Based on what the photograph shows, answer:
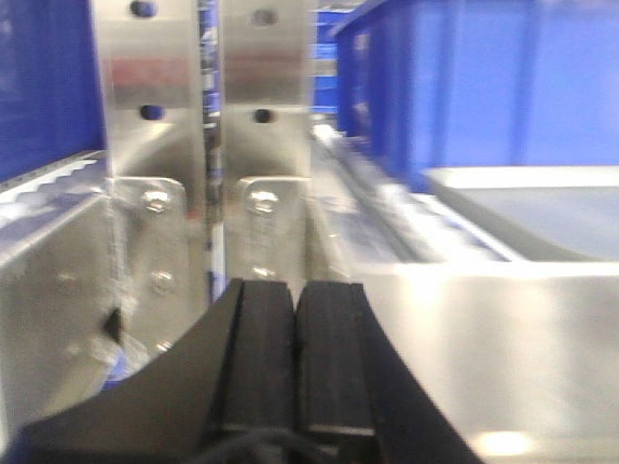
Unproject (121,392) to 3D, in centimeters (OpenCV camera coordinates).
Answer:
(-2.5, 2.1, 7.1)

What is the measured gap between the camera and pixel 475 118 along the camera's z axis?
0.428m

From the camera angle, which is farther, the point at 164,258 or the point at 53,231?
the point at 164,258

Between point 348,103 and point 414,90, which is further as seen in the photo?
point 348,103

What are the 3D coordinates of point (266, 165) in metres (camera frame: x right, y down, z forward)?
(-0.023, -0.036, 0.288)

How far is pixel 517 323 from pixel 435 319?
1.14 inches

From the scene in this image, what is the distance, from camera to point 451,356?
19.5cm

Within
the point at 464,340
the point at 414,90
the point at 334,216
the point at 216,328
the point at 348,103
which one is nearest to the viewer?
the point at 216,328

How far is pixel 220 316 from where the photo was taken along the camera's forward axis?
97mm

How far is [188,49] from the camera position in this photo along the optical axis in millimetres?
257

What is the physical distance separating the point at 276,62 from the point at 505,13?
0.747 ft

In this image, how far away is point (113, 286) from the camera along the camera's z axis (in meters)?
0.302

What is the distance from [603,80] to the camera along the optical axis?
16.77 inches

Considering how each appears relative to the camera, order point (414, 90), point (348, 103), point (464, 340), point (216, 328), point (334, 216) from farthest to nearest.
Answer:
point (348, 103)
point (414, 90)
point (334, 216)
point (464, 340)
point (216, 328)

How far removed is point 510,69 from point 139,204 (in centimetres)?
30.2

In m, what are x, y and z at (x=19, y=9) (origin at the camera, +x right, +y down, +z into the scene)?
(-0.228, -0.176, 0.404)

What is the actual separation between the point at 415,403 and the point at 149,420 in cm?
3.7

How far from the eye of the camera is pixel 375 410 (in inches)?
2.98

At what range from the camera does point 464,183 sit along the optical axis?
16.47 inches

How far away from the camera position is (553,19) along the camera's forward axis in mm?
407

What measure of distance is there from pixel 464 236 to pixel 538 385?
0.459ft

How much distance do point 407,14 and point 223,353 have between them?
0.394m
